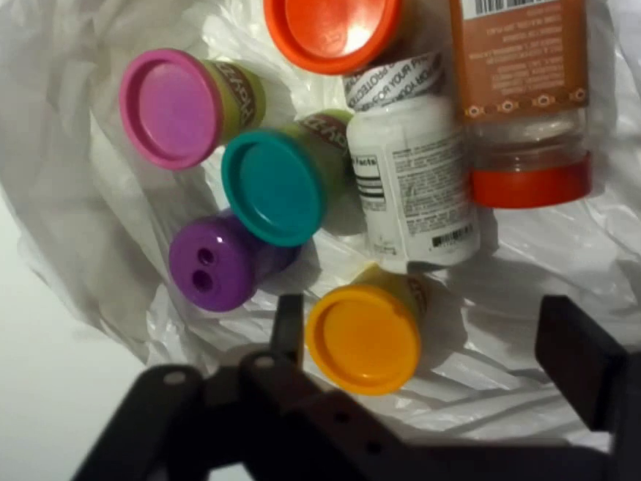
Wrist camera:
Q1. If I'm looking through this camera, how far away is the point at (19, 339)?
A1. Its depth is about 42.2 cm.

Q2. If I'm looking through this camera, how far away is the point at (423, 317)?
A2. Its depth is about 24.3 cm.

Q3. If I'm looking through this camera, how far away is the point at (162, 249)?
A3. Its depth is about 26.3 cm.

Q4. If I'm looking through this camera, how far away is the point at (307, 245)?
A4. Its depth is about 27.8 cm.

